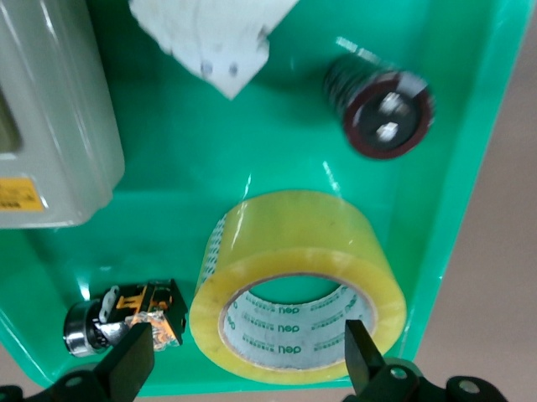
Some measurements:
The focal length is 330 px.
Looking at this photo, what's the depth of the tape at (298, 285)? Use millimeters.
216 mm.
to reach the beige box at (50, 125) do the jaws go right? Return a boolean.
False
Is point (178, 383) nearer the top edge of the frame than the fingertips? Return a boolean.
False.
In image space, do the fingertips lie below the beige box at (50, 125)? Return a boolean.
True.
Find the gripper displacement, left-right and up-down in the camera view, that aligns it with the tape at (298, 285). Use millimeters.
28 mm to the right / 4 mm up.
